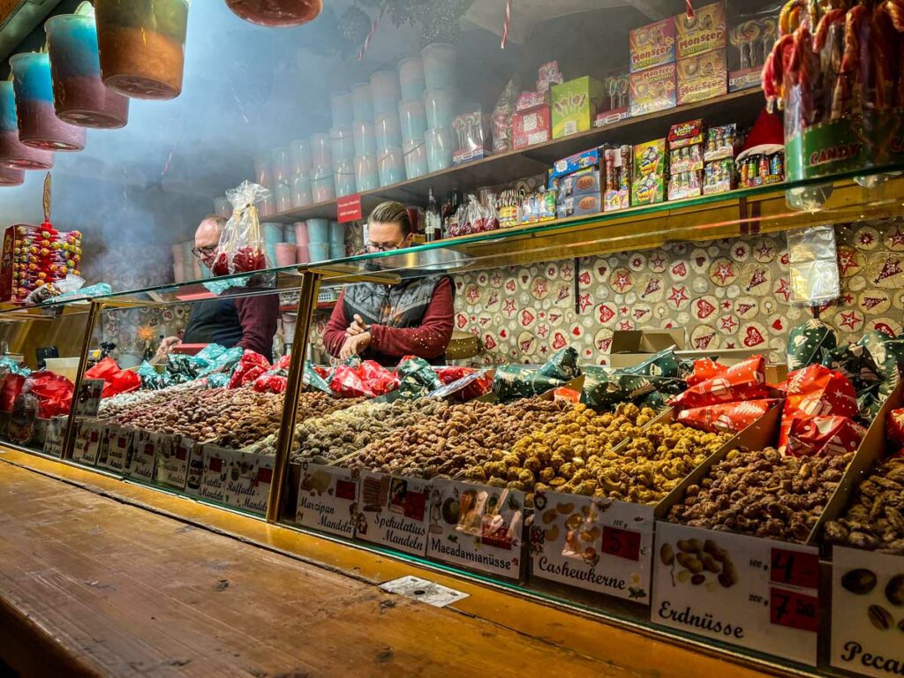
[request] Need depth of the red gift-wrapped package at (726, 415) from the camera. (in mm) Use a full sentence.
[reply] The red gift-wrapped package at (726, 415) is at a depth of 1298 millimetres.
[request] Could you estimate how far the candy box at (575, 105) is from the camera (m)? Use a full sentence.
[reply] Along the camera's viewing axis, the candy box at (575, 105) is 3.056 metres out.
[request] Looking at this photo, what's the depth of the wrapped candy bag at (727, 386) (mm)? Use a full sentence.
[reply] The range from the camera to the wrapped candy bag at (727, 386) is 1334 millimetres.
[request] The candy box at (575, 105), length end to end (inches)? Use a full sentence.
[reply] The actual length of the candy box at (575, 105) is close to 10.4 inches.
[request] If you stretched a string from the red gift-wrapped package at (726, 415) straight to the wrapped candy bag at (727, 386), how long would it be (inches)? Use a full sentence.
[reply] The real-world distance between the red gift-wrapped package at (726, 415) and the wrapped candy bag at (727, 386) is approximately 2.3 inches.
